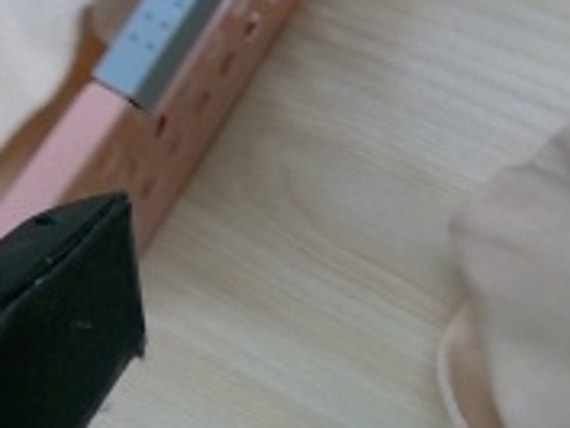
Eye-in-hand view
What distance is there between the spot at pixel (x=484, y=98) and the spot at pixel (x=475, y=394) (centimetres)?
around 10 centimetres
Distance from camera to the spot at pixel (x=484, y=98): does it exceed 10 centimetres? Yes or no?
yes
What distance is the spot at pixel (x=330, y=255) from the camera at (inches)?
around 9 inches
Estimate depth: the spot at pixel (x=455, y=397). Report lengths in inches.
around 8 inches
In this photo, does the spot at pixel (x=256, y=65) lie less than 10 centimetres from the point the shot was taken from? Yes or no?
no
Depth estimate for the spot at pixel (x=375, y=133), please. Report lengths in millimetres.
around 231 millimetres
